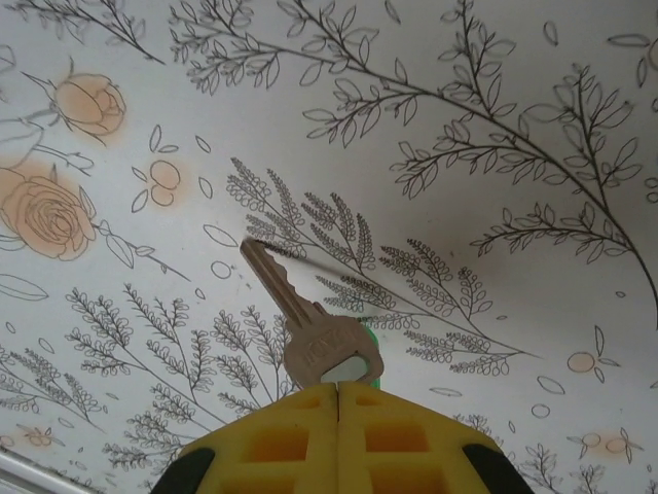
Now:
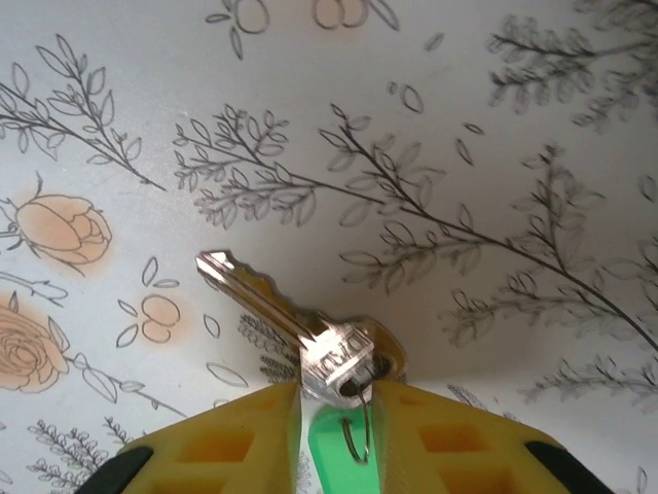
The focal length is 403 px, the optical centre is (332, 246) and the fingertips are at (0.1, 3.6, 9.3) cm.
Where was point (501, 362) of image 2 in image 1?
[450, 213]
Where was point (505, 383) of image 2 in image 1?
[458, 234]
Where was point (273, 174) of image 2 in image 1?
[245, 43]
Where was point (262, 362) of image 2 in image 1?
[248, 221]
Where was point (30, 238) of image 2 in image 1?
[65, 114]
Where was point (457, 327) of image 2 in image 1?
[407, 178]
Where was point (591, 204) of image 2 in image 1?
[504, 50]
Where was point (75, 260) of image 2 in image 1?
[99, 132]
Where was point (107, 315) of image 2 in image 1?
[124, 182]
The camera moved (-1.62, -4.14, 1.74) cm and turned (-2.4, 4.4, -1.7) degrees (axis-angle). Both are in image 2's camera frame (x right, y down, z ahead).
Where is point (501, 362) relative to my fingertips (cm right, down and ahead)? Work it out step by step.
Match in image 1: (450, 213)
Lens distortion: small
With the camera's turn undone = (450, 213) rotated by (2.4, -4.4, 1.7) degrees = (419, 200)
Disparity in y = 200 − 362 = -162 px
Pixels from centre = 200 − 246 = -46 px
Depth = (focal length × move down − pixels from centre × move ahead) / disparity = (403 × (-4.14) − (-46) × 1.74) / (-162) = (-1668.42 − (-80.04)) / (-162) = -1588.38 / (-162) = 9.8 cm
Right of the camera = (x − centre x) × depth / focal length = (501 − 332) × 9.8 / 403 = 4.1 cm
Down from the camera = (y − centre y) × depth / focal length = (362 − 246) × 9.8 / 403 = 2.8 cm
Offset = (right, down, depth) − fingertips = (4.1, 2.8, 9.8) − (0.1, 3.6, 9.3) = (4.0, -0.8, 0.5) cm
Would closing now pinch that exact spot? maybe
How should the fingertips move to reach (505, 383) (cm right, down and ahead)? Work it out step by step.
Match in image 1: (458, 234)
Lens distortion: small
With the camera's turn undone = (458, 234) rotated by (2.4, -4.4, 1.7) degrees = (426, 221)
Disparity in y = 221 − 383 = -162 px
Pixels from centre = 221 − 246 = -25 px
Depth = (focal length × move down − pixels from centre × move ahead) / disparity = (403 × (-4.14) − (-25) × 1.74) / (-162) = (-1668.42 − (-43.5)) / (-162) = -1624.92 / (-162) = 10.0 cm
Right of the camera = (x − centre x) × depth / focal length = (505 − 332) × 10.0 / 403 = 4.3 cm
Down from the camera = (y − centre y) × depth / focal length = (383 − 246) × 10.0 / 403 = 3.4 cm
Offset = (right, down, depth) − fingertips = (4.3, 3.4, 10.0) − (0.1, 3.6, 9.3) = (4.2, -0.2, 0.7) cm
Would closing now pinch that exact spot? maybe
